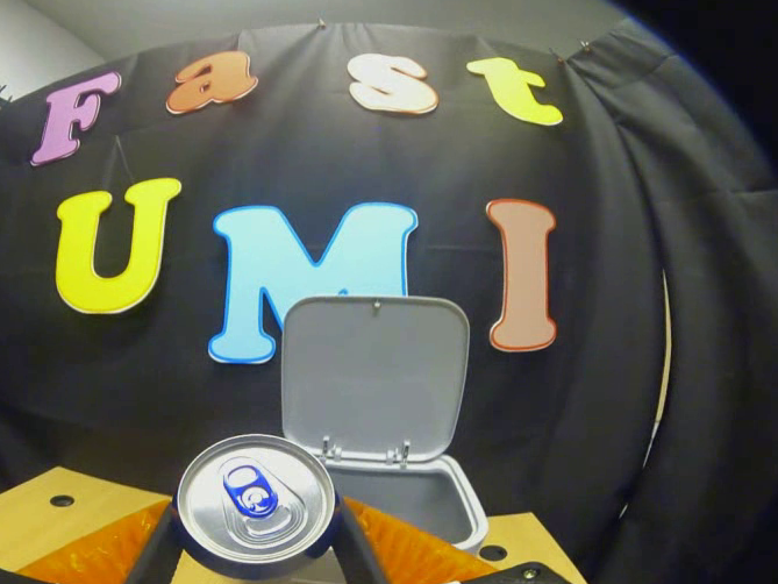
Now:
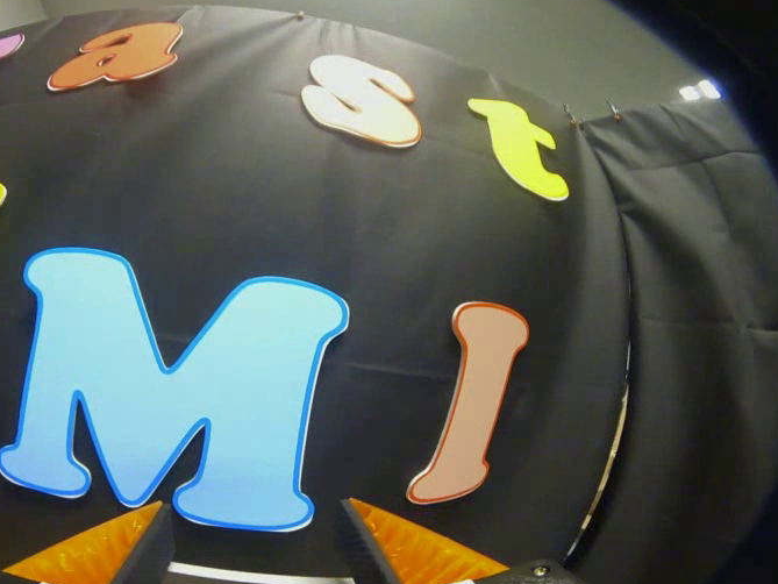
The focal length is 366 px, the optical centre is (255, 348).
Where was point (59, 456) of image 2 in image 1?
[254, 333]
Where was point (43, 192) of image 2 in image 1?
[204, 180]
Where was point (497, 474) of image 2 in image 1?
[564, 332]
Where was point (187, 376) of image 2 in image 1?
[329, 266]
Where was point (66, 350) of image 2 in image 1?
[252, 265]
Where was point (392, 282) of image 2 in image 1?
[442, 196]
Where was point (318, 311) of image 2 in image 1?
[398, 217]
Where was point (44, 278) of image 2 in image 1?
[228, 227]
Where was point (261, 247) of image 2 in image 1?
[354, 189]
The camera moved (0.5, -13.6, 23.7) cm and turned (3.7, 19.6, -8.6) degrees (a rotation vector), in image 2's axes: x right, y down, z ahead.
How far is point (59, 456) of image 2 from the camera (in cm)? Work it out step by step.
In image 1: (254, 333)
Lens distortion: too large to triangulate
Estimated depth ≈ 33.2 cm
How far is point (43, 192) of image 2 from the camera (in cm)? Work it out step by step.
In image 1: (204, 180)
Lens distortion: too large to triangulate
Estimated depth ≈ 35.1 cm
